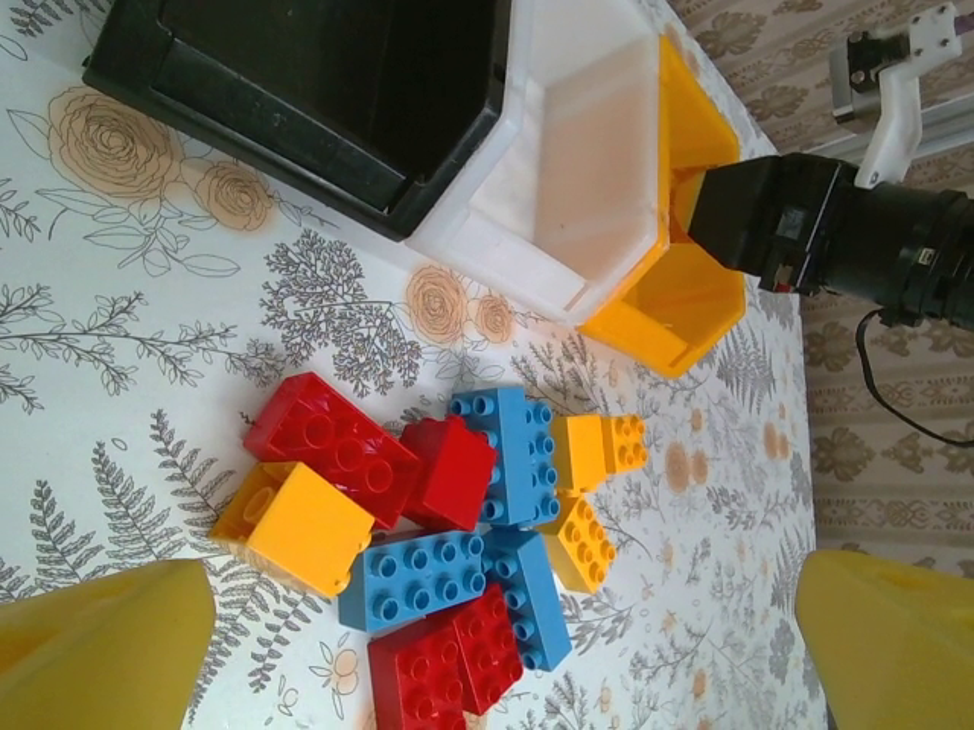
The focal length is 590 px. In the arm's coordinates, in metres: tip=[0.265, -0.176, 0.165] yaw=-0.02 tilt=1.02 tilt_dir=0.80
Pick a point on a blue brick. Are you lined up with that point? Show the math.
Blue brick: pixel (407, 578)
Spot straight below the gripper: (160, 543)
Gap right in the image ~ 0.088 m
Gap up in the image ~ -0.017 m
Image right, in the arm's axes = (cos(yaw), sin(yaw)) = (cos(-0.02), sin(-0.02)) = (1.000, -0.020)
Image up, in the arm's axes = (-sin(yaw), cos(yaw)) = (0.020, 1.000)
Move = gap right * image right + gap up * image up = 0.088 * (1.000, -0.020) + (-0.017) * (0.020, 1.000) = (0.088, -0.019) m
Target = tip + move = (0.265, -0.176) + (0.088, -0.019) = (0.353, -0.195) m
Length of the move = sqrt(0.088**2 + (-0.019)**2) = 0.090 m
Lined up (within 0.02 m)? 0.090 >= 0.02, so no
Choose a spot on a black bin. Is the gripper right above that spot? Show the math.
Black bin: pixel (359, 102)
Spot straight below the gripper: (160, 543)
Gap right in the image ~ 0.061 m
Gap up in the image ~ 0.193 m
Image right, in the arm's axes = (cos(yaw), sin(yaw)) = (cos(-0.02), sin(-0.02)) = (1.000, -0.020)
Image up, in the arm's axes = (-sin(yaw), cos(yaw)) = (0.020, 1.000)
Move = gap right * image right + gap up * image up = 0.061 * (1.000, -0.020) + 0.193 * (0.020, 1.000) = (0.065, 0.192) m
Target = tip + move = (0.265, -0.176) + (0.065, 0.192) = (0.330, 0.016) m
Length of the move = sqrt(0.065**2 + 0.192**2) = 0.203 m
Lined up (within 0.02 m)? 0.203 >= 0.02, so no
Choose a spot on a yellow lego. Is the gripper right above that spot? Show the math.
Yellow lego: pixel (289, 523)
Spot straight below the gripper: (160, 543)
Gap right in the image ~ 0.028 m
Gap up in the image ~ 0.007 m
Image right, in the arm's axes = (cos(yaw), sin(yaw)) = (cos(-0.02), sin(-0.02)) = (1.000, -0.020)
Image up, in the arm's axes = (-sin(yaw), cos(yaw)) = (0.020, 1.000)
Move = gap right * image right + gap up * image up = 0.028 * (1.000, -0.020) + 0.007 * (0.020, 1.000) = (0.028, 0.006) m
Target = tip + move = (0.265, -0.176) + (0.028, 0.006) = (0.293, -0.170) m
Length of the move = sqrt(0.028**2 + 0.006**2) = 0.029 m
Lined up (within 0.02 m)? 0.029 >= 0.02, so no
